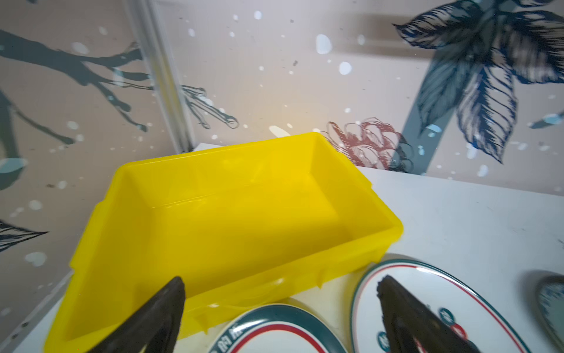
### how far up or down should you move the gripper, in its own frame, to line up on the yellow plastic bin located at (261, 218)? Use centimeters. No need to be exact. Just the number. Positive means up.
-14

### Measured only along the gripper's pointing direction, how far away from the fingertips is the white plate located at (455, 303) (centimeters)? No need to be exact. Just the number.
11

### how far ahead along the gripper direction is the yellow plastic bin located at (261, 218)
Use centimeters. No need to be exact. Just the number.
22

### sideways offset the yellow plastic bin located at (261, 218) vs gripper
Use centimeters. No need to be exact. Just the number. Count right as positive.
-3

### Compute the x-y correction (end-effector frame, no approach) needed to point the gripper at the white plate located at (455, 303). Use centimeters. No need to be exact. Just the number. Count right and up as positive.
[+24, -19]

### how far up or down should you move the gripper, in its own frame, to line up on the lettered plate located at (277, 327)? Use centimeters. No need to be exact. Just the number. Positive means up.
-18

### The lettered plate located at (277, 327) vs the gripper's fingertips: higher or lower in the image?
lower

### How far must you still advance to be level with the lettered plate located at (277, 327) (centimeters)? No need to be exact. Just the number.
7

